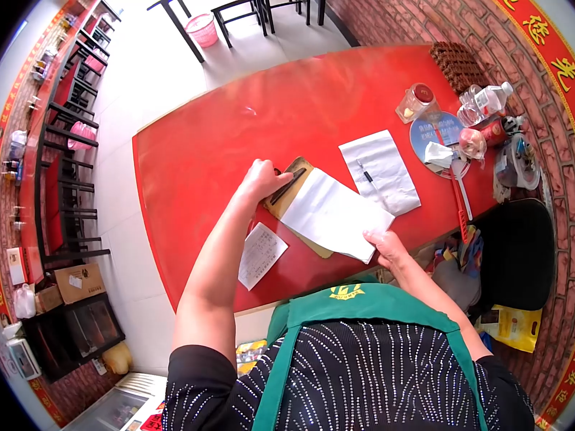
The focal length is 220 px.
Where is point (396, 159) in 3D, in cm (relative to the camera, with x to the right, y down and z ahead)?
(27.0, -14.1, 49.5)

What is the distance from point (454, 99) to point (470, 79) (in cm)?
12.8

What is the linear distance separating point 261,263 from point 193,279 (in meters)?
0.24

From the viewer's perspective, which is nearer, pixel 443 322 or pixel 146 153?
pixel 443 322

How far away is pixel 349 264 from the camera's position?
1.656ft

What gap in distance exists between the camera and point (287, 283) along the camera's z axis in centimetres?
51.2

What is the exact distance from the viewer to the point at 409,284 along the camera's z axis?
1.184ft

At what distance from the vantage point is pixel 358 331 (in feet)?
0.63

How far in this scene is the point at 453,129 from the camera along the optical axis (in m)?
0.49

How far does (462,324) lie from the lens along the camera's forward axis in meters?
0.25

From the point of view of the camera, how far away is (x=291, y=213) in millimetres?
497

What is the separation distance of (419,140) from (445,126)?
124mm

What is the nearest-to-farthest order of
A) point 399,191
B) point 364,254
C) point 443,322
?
point 443,322 → point 364,254 → point 399,191

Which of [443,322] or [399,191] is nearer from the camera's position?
[443,322]

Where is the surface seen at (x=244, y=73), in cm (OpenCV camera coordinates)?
(-31.4, -96.9, 127.4)

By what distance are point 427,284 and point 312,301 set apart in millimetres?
219

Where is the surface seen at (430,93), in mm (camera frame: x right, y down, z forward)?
(320, -283, 372)

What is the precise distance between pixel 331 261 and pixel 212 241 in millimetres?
293

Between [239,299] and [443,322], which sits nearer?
[443,322]

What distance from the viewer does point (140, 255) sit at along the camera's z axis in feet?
3.48

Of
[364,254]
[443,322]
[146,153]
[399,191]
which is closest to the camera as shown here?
[443,322]

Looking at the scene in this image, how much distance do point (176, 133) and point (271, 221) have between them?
0.37 metres

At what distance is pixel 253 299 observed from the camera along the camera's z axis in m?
0.51
